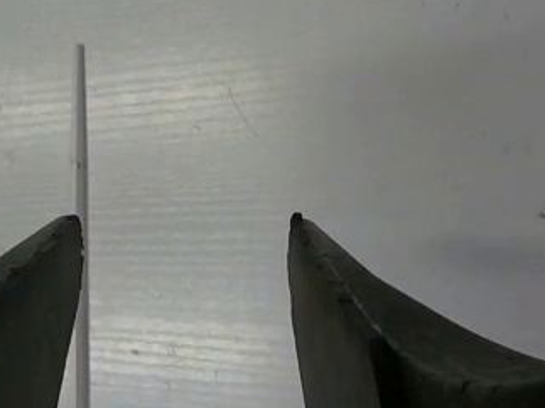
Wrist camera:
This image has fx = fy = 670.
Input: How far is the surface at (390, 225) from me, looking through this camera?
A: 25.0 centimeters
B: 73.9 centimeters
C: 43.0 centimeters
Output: A
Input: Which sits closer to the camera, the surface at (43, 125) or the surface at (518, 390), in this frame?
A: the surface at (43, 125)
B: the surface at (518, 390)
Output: B
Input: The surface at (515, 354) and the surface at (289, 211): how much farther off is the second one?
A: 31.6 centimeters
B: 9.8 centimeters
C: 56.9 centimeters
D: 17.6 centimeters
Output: D
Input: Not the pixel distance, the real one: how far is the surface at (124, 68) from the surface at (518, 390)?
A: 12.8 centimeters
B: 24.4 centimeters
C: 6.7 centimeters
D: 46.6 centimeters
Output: B
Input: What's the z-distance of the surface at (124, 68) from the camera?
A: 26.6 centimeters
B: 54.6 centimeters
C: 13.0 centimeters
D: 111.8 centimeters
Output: A
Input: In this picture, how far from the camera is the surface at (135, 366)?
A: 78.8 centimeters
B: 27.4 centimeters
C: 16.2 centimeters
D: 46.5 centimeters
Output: B
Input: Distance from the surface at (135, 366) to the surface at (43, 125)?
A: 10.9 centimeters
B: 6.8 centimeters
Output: A
